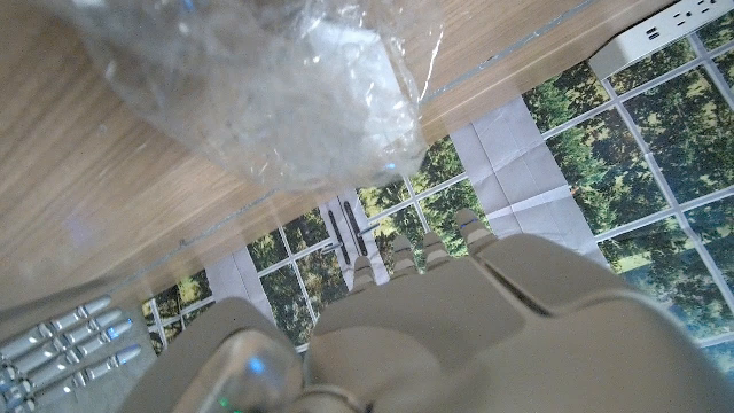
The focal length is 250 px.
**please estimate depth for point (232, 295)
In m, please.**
Somewhere near 0.706m.

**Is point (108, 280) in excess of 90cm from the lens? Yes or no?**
no

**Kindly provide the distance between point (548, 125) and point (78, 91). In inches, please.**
About 24.6in, straight-line.

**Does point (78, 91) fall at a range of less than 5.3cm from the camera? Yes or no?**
no

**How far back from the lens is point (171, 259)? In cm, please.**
44.5cm from the camera.

